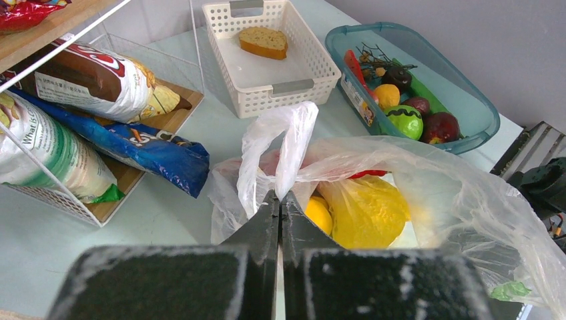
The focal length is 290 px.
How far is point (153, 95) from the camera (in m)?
0.461
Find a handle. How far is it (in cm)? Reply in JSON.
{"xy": [298, 86], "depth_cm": 51.6}
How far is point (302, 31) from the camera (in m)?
0.641
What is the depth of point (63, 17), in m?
0.269
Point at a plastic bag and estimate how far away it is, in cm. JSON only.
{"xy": [474, 219], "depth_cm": 31.6}
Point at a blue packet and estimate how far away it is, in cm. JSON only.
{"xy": [148, 148], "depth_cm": 37.0}
